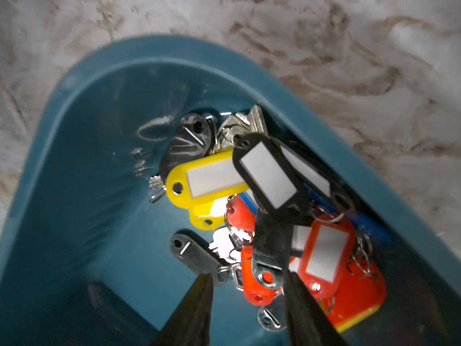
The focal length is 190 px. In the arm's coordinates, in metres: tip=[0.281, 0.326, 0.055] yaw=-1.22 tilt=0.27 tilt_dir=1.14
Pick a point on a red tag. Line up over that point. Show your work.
Red tag: pixel (254, 285)
Spot straight below the gripper: (256, 256)
Error right in the picture: about -0.002 m
Error up in the picture: about -0.027 m
Picture right, in the arm's axes = (cos(yaw), sin(yaw)) = (cos(-1.22), sin(-1.22)) = (0.344, -0.939)
Picture up, in the arm's axes = (-sin(yaw), cos(yaw)) = (0.939, 0.344)
Move = error right * picture right + error up * picture up = -0.002 * (0.344, -0.939) + (-0.027) * (0.939, 0.344) = (-0.026, -0.007) m
Goal = tip + move = (0.281, 0.326) + (-0.026, -0.007) = (0.255, 0.319) m
Length of the move = sqrt((-0.026)^2 + (-0.007)^2) = 0.027 m
Already lined up (within 0.02 m)? 0.027 >= 0.02, so no
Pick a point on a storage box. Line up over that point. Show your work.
Storage box: pixel (96, 75)
Spot straight below the gripper: (256, 256)
Error right in the picture: about -0.035 m
Error up in the picture: about 0.083 m
Picture right, in the arm's axes = (cos(yaw), sin(yaw)) = (cos(-1.22), sin(-1.22)) = (0.344, -0.939)
Picture up, in the arm's axes = (-sin(yaw), cos(yaw)) = (0.939, 0.344)
Move = error right * picture right + error up * picture up = -0.035 * (0.344, -0.939) + 0.083 * (0.939, 0.344) = (0.066, 0.061) m
Goal = tip + move = (0.281, 0.326) + (0.066, 0.061) = (0.347, 0.387) m
Length of the move = sqrt(0.066^2 + 0.061^2) = 0.090 m
Already lined up (within 0.02 m)? 0.090 >= 0.02, so no
